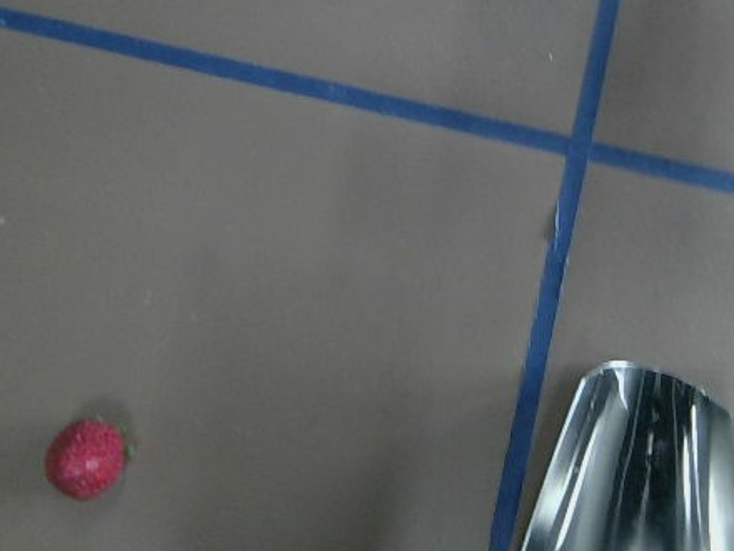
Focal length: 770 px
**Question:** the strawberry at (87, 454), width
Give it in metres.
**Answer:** roughly 0.031 m

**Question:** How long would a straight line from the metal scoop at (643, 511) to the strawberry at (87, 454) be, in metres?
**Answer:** That's roughly 0.236 m.

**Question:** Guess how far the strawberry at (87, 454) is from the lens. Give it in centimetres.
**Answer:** I'd say 32.1 cm.

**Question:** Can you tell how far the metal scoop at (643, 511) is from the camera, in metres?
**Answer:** Estimated at 0.332 m.

